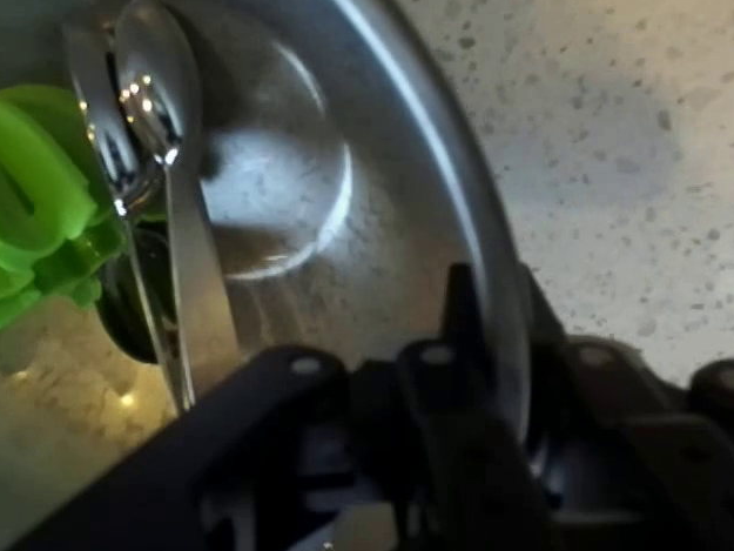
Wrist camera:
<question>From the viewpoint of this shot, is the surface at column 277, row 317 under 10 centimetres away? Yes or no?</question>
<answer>no</answer>
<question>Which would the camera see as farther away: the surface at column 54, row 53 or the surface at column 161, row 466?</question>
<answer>Probably the surface at column 54, row 53.</answer>
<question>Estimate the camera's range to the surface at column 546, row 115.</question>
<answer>21.4 centimetres, roughly.</answer>
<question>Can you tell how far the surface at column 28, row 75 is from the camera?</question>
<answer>About 19.4 centimetres from the camera.</answer>
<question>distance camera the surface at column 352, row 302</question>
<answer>18.8 centimetres, roughly.</answer>
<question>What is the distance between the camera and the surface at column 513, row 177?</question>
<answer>Its depth is about 22.4 centimetres.</answer>
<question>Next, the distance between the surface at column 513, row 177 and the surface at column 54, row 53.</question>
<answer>About 11.7 centimetres apart.</answer>
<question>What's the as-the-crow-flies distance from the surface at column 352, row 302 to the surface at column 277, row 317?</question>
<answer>Looks like 2.0 centimetres.</answer>
